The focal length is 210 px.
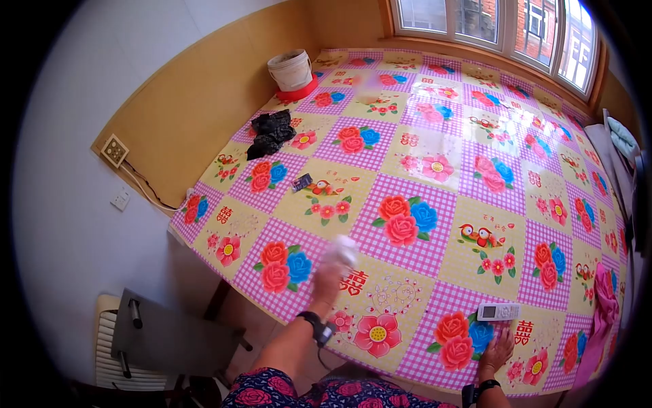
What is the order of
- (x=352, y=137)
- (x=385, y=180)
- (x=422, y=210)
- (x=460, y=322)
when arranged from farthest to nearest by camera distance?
(x=352, y=137), (x=385, y=180), (x=422, y=210), (x=460, y=322)

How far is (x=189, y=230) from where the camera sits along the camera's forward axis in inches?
33.52

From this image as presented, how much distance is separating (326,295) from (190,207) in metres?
0.866

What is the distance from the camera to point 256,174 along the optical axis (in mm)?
930

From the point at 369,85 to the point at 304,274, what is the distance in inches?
44.49

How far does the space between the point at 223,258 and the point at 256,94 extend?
3.432 feet

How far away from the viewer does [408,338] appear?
0.458 m

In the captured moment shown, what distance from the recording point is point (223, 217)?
2.754 feet

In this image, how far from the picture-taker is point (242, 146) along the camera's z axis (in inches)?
43.17

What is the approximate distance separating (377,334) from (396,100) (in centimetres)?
107.4

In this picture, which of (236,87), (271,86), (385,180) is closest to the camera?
(385,180)

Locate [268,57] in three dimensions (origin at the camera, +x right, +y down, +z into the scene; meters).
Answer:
(-0.422, -0.990, 1.117)

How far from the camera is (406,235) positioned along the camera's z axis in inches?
24.44

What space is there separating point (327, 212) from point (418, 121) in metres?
0.613

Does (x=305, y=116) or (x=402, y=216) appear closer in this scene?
(x=402, y=216)

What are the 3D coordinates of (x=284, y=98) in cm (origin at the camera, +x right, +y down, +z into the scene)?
(-31.5, -71.6, 126.6)

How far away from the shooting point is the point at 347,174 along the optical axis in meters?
0.788

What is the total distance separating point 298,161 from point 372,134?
350mm

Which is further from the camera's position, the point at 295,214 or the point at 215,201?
the point at 215,201

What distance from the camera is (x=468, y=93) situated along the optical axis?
914 millimetres

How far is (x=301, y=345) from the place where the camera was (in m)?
0.363

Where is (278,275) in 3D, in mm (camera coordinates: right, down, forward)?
(-173, 235, 646)
